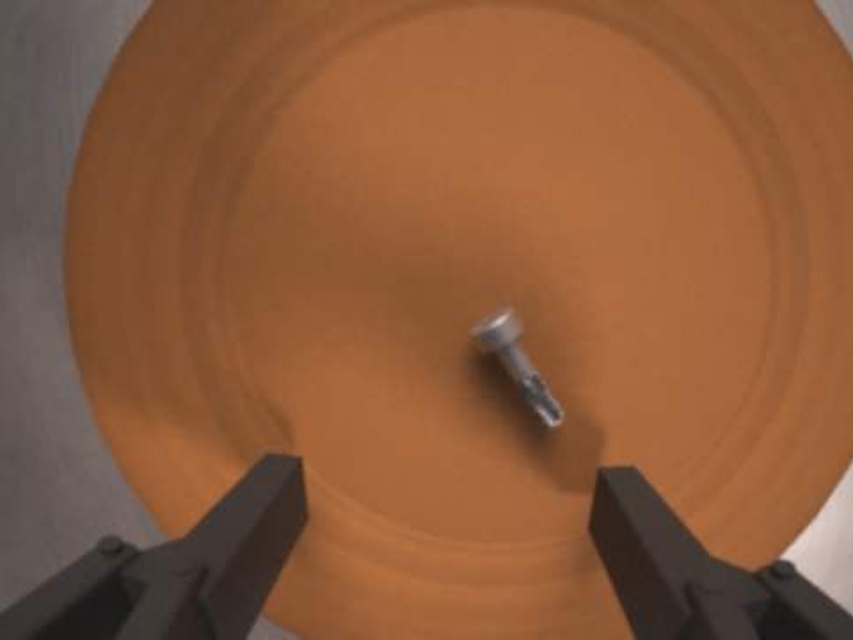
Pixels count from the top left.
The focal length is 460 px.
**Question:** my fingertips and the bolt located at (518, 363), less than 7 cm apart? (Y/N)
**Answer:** Y

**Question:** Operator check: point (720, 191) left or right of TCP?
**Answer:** Right

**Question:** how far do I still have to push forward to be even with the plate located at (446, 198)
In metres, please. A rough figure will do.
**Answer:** About 0.01 m

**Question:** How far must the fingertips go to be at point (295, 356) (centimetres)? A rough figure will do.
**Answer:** About 5 cm

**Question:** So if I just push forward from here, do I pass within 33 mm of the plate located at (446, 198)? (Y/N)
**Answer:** N

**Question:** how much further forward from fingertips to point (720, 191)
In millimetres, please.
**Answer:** About 9 mm

